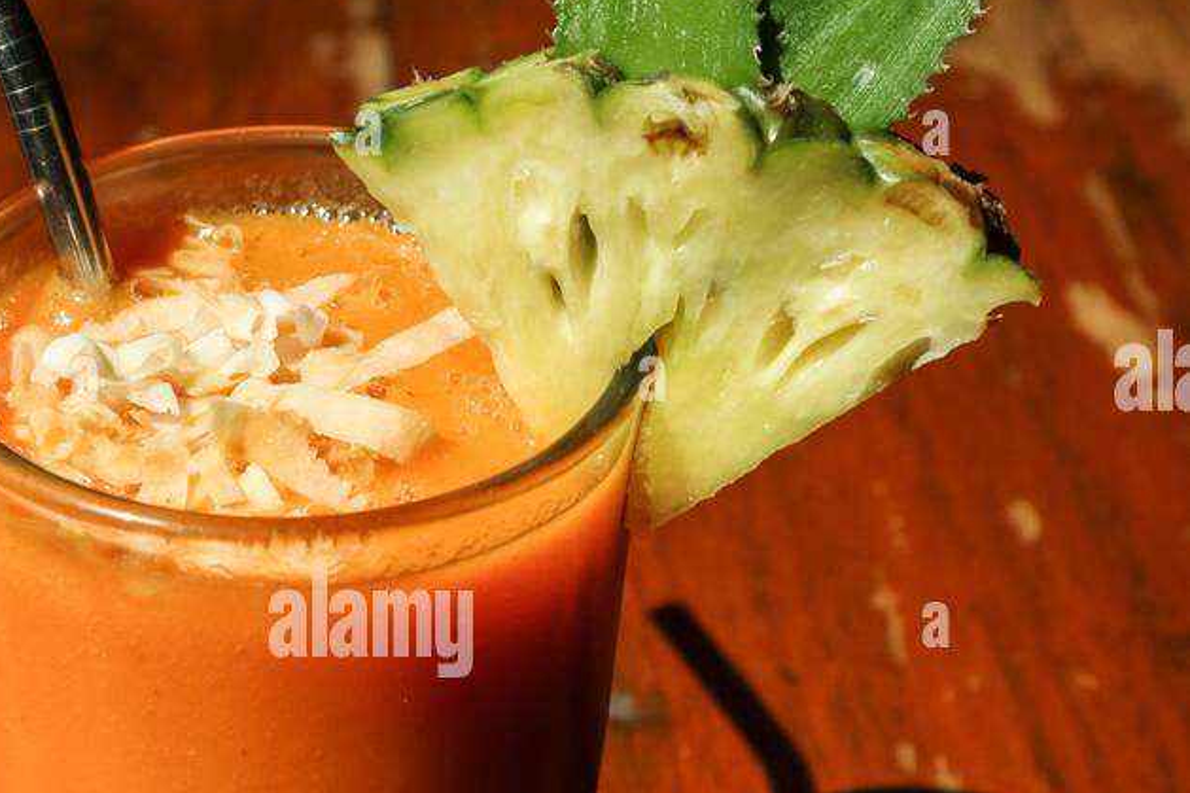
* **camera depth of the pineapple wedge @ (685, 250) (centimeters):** 39
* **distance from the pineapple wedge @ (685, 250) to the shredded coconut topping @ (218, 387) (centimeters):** 6
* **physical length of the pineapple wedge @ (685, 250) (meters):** 0.07
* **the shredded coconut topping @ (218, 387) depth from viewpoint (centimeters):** 42
